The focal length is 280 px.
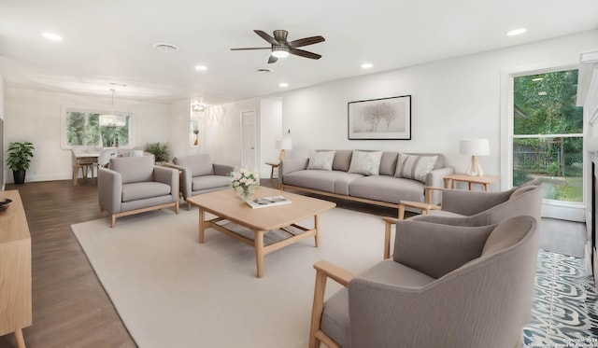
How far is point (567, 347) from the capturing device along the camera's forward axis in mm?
1492

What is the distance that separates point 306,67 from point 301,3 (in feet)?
7.42

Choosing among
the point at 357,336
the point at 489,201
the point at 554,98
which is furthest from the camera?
the point at 554,98

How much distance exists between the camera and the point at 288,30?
326 cm

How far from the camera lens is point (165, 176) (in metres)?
4.18

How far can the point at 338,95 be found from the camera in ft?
19.2

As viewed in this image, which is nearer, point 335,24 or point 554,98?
point 335,24

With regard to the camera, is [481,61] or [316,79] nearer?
[481,61]

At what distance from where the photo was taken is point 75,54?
4.11 meters

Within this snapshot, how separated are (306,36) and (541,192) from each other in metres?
2.86

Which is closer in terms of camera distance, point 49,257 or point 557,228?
point 49,257

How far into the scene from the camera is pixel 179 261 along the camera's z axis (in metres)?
2.56

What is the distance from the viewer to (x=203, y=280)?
2.23m

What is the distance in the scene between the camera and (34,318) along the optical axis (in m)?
1.72

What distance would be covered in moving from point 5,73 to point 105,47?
328cm

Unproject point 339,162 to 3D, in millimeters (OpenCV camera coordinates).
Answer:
(783, -216, 5422)

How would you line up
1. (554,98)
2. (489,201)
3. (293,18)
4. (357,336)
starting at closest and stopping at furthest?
(357,336), (489,201), (293,18), (554,98)

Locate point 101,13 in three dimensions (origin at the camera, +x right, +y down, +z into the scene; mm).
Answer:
(-1987, -1616, 2830)

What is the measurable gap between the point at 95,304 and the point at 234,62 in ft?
12.4

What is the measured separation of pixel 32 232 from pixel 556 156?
6.62 metres

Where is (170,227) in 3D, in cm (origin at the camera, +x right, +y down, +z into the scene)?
(-161, 67, 353)

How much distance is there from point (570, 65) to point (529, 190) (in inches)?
115

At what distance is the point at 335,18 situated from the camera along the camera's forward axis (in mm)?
2945
